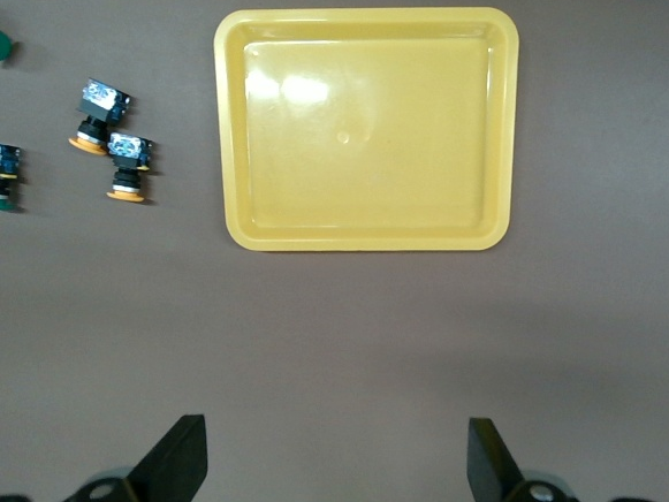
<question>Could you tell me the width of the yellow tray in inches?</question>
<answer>13.2 inches</answer>
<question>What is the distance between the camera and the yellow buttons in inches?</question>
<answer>19.9 inches</answer>
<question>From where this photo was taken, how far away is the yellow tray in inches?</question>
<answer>19.1 inches</answer>
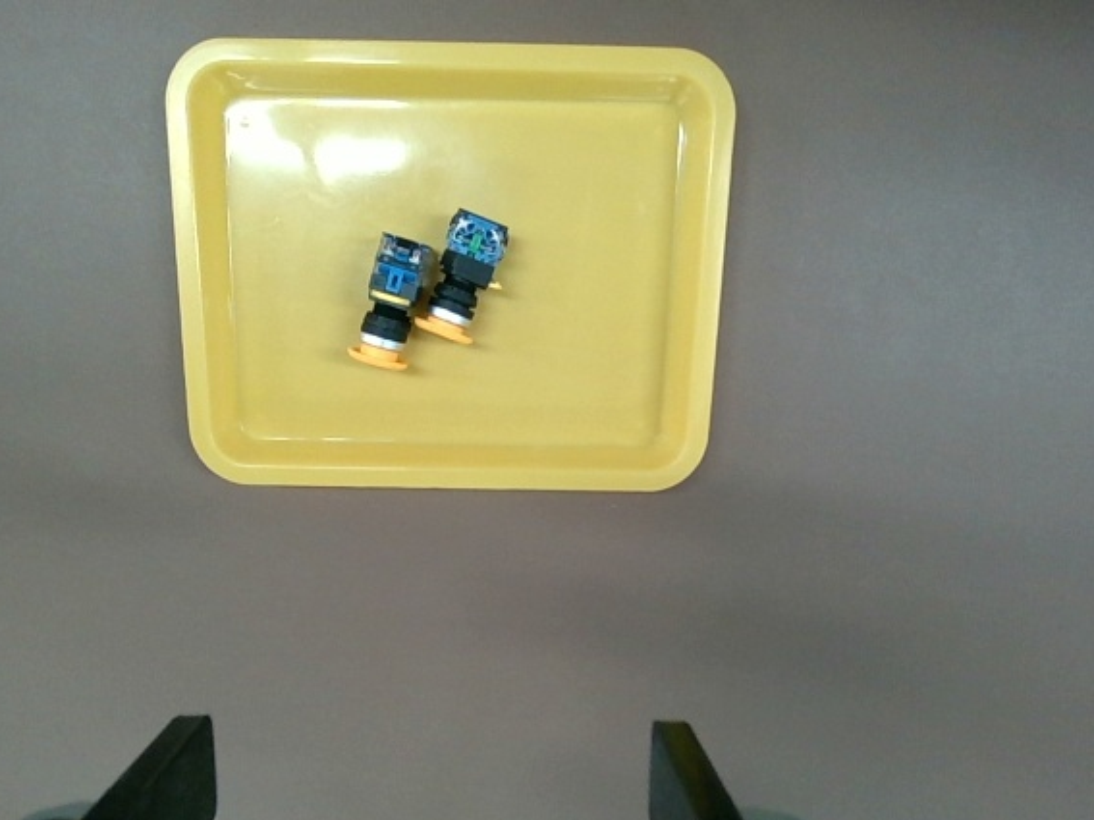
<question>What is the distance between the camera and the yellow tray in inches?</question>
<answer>18.8 inches</answer>
